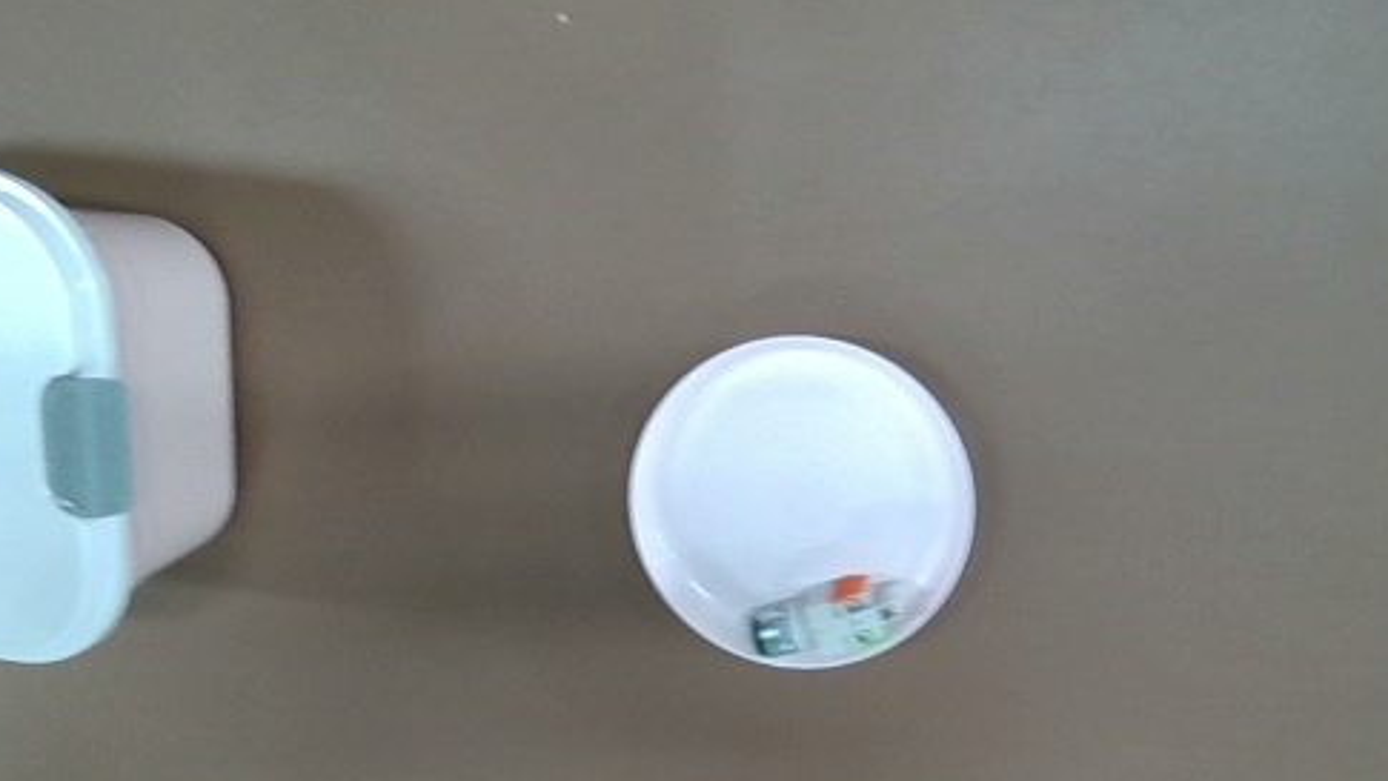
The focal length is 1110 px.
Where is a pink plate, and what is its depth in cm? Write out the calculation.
Position in the image: (805, 462)
Edge pixels: (680, 381), (925, 625)
Apparent size = √((925 − 680)² + (625 − 381)²) = 346 px
Physical size ≈ 18.8 cm
Depth = focal length × physical size ÷ apparent size = 1110 × 18.8 ÷ 346 = 60.3 cm
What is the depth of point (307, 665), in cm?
70.2
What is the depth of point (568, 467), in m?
0.635
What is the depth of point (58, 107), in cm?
62.8
